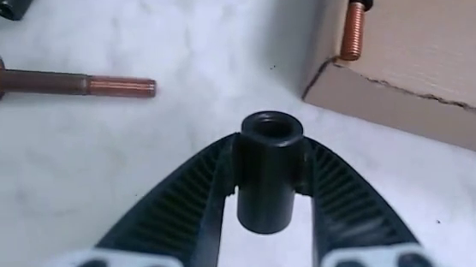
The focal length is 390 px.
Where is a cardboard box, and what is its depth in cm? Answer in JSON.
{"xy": [411, 115], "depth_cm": 17.3}
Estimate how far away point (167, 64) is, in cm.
19.0
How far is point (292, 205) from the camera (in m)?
0.132
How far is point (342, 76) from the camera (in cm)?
15.5
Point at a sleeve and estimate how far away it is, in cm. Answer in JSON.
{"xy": [270, 173], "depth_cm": 12.0}
